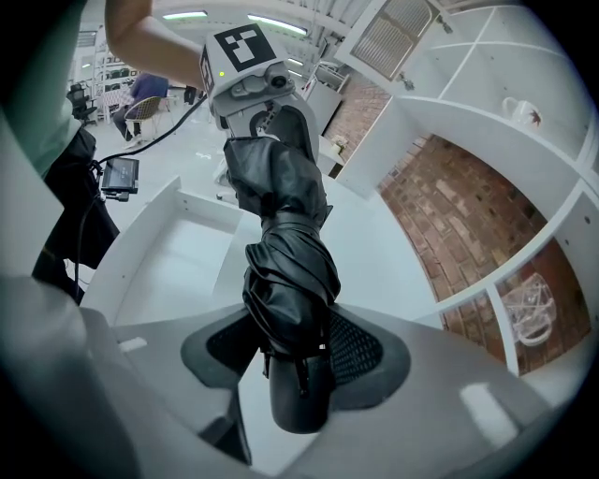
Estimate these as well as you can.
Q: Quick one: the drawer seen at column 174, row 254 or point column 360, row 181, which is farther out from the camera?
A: Point column 360, row 181
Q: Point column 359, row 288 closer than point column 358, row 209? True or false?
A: True
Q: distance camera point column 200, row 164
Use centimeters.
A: Around 155.9 cm
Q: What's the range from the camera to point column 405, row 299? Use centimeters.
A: Around 36.2 cm
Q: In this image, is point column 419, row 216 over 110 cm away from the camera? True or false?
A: False
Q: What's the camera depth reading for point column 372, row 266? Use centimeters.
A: Around 41.1 cm
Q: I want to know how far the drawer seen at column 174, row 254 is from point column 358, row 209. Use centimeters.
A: Around 71.7 cm
